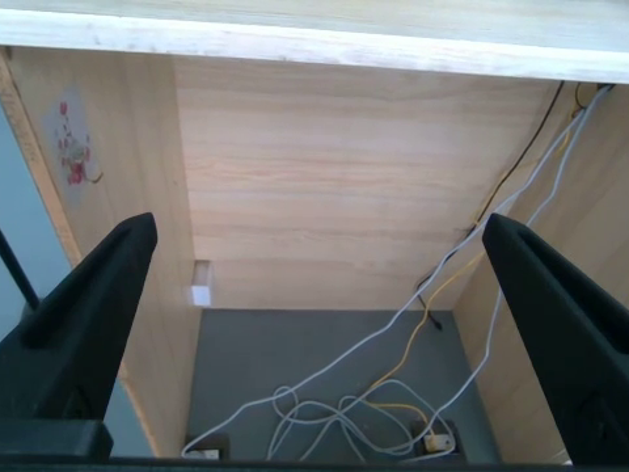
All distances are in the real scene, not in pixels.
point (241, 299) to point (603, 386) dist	114.5 centimeters.
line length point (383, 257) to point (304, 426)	45.2 centimeters.
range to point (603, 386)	8.8 centimeters.
